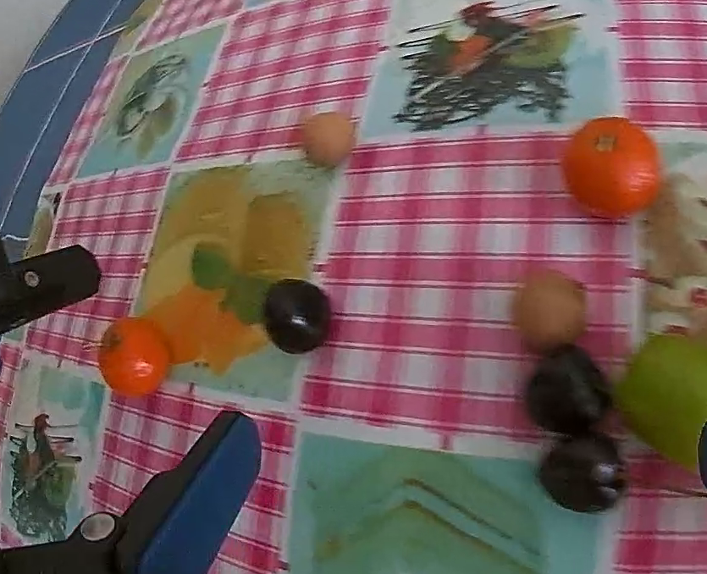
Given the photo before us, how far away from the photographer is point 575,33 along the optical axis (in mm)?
213

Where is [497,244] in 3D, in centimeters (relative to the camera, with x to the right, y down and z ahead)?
(5.5, -1.7, 19.5)

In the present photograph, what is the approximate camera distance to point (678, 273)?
0.159 m

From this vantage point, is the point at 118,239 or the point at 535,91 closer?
the point at 535,91

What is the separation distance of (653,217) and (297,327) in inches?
5.60

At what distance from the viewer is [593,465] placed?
135 millimetres

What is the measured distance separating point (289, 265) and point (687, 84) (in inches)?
7.77

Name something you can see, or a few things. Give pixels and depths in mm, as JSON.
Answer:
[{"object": "green fruit", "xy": [691, 405], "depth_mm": 119}]

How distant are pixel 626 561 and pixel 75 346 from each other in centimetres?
30.8

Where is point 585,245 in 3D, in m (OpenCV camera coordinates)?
(0.086, -0.015, 0.179)

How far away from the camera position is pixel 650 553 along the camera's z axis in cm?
13.4

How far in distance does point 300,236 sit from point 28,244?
0.912 ft

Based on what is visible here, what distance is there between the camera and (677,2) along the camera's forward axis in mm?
193

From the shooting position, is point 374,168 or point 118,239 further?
point 118,239

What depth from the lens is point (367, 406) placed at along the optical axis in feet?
0.642

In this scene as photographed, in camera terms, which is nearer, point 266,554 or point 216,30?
point 266,554

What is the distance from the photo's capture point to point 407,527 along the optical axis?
173 millimetres

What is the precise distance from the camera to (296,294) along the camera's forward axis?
202mm
